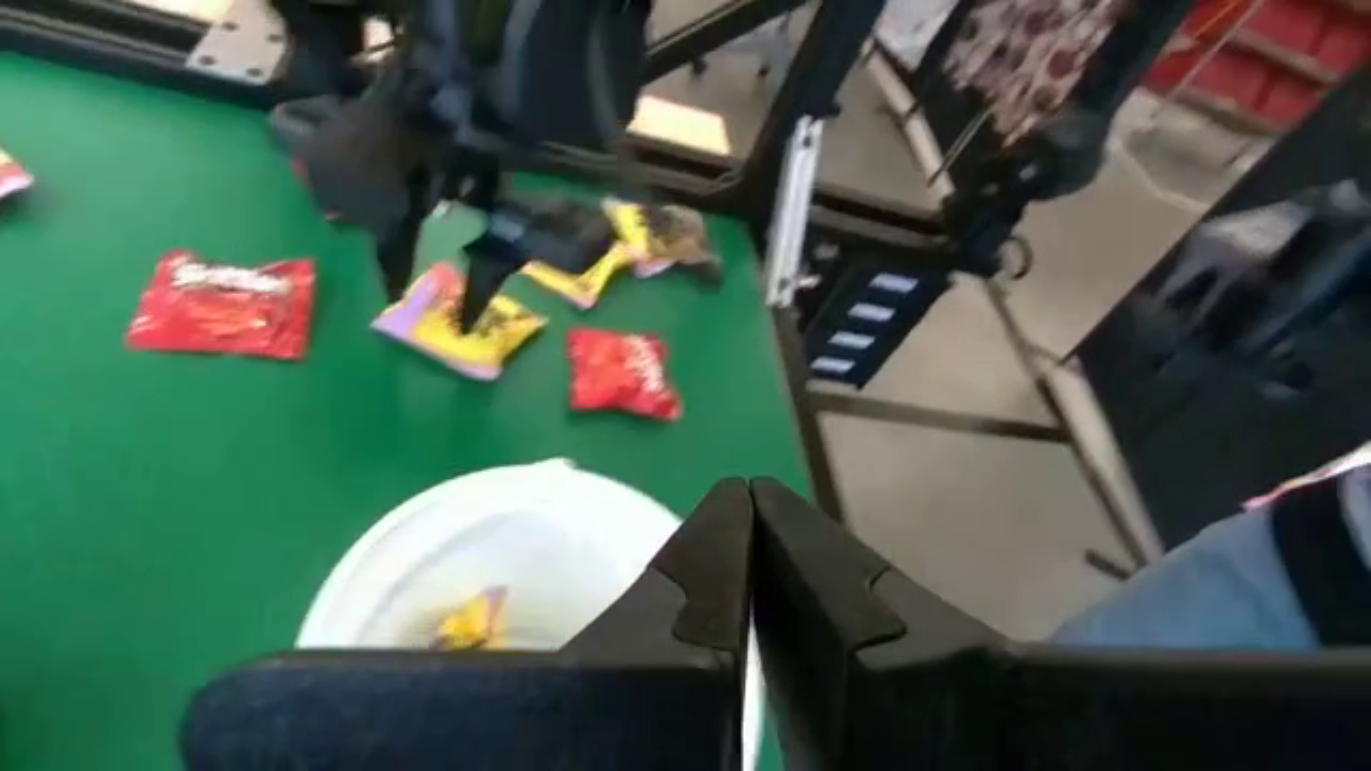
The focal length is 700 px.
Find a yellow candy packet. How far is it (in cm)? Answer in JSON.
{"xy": [474, 624], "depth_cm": 29.7}
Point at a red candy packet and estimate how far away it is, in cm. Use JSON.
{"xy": [217, 309], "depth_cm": 38.3}
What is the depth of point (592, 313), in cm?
48.6
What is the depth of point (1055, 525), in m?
1.751
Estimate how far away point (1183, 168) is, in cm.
376.7
